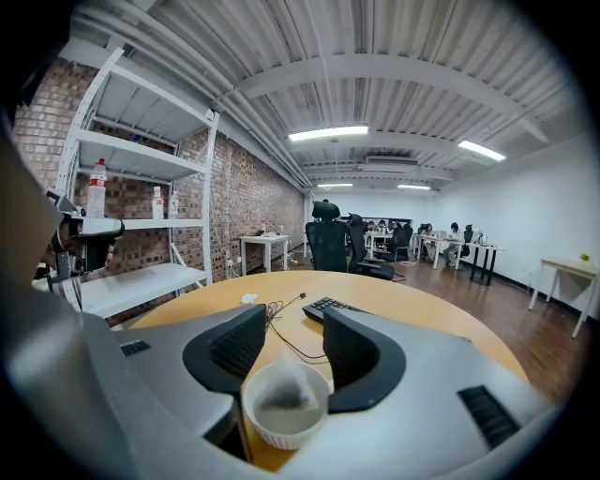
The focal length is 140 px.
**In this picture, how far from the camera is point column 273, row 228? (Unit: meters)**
3.354

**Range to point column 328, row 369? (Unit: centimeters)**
20.4

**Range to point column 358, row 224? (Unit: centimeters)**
180.8

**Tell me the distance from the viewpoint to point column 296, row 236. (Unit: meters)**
4.986

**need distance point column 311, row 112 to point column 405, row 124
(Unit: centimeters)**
168.1

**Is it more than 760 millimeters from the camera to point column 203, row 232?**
Yes.

